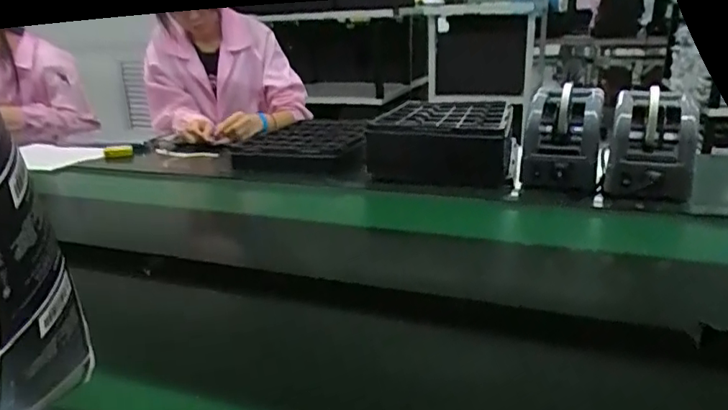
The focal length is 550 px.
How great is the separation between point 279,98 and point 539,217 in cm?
101.3

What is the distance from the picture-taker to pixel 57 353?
0.323 meters

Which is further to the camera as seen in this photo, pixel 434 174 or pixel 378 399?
pixel 434 174

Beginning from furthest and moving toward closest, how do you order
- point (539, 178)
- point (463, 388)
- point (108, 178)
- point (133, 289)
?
point (108, 178), point (539, 178), point (133, 289), point (463, 388)

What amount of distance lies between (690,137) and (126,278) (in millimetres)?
776

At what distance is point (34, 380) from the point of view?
0.991 feet

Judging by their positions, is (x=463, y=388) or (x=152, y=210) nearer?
(x=463, y=388)

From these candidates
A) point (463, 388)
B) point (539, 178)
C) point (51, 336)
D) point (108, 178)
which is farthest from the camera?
point (108, 178)

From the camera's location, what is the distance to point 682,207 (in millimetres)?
799

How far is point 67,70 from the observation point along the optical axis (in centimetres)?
168.0

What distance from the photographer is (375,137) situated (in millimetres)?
912

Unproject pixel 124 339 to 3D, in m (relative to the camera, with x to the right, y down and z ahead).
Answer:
(-0.363, 0.205, 0.836)

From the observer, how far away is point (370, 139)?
91.6 cm

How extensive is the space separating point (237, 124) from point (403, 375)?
93.7cm

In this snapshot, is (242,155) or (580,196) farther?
(242,155)

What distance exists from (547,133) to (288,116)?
873 mm

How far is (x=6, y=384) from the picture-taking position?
0.279 metres

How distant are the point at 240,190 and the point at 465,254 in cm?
45.7

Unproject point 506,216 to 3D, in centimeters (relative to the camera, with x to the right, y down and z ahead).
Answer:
(23.1, 1.8, 89.0)

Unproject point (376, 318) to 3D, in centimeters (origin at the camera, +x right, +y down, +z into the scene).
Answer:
(1.3, 11.7, 56.9)

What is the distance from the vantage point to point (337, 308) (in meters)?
0.590

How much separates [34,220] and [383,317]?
36.2 cm

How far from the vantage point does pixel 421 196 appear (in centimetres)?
87.2
